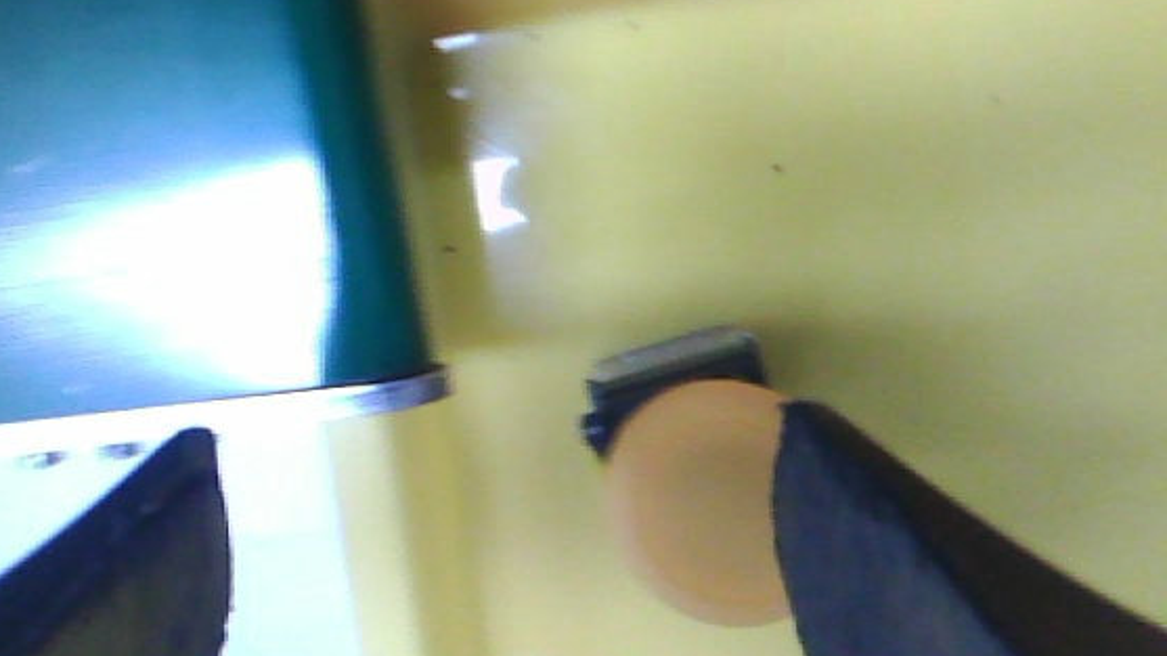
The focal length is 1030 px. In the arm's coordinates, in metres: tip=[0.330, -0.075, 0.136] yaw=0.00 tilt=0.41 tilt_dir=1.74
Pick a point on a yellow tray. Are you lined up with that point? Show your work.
Yellow tray: pixel (874, 156)
Going straight down, the gripper lands at: (550, 375)
Gap right in the picture ≈ 0.074 m
Gap up in the picture ≈ 0.048 m
Picture right, in the arm's axes = (cos(yaw), sin(yaw)) = (cos(0.00), sin(0.00)) = (1.000, 0.000)
Picture up, in the arm's axes = (-sin(yaw), cos(yaw)) = (0.000, 1.000)
Move = gap right * picture right + gap up * picture up = 0.074 * (1.000, 0.000) + 0.048 * (0.000, 1.000) = (0.074, 0.048) m
New position = tip + move = (0.330, -0.075) + (0.074, 0.048) = (0.404, -0.027) m
Distance to move = sqrt(0.074^2 + 0.048^2) = 0.088 m
Lined up (within 0.02 m)? 0.088 >= 0.02, so no
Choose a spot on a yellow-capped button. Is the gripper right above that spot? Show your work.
Yellow-capped button: pixel (707, 497)
Going straight down, the gripper lands at: (550, 375)
Gap right in the picture ≈ 0.027 m
Gap up in the picture ≈ -0.011 m
Picture right, in the arm's axes = (cos(yaw), sin(yaw)) = (cos(0.00), sin(0.00)) = (1.000, 0.000)
Picture up, in the arm's axes = (-sin(yaw), cos(yaw)) = (0.000, 1.000)
Move = gap right * picture right + gap up * picture up = 0.027 * (1.000, 0.000) + (-0.011) * (0.000, 1.000) = (0.027, -0.011) m
New position = tip + move = (0.330, -0.075) + (0.027, -0.011) = (0.357, -0.086) m
Distance to move = sqrt(0.027^2 + (-0.011)^2) = 0.029 m
Lined up (within 0.02 m)? 0.029 >= 0.02, so no
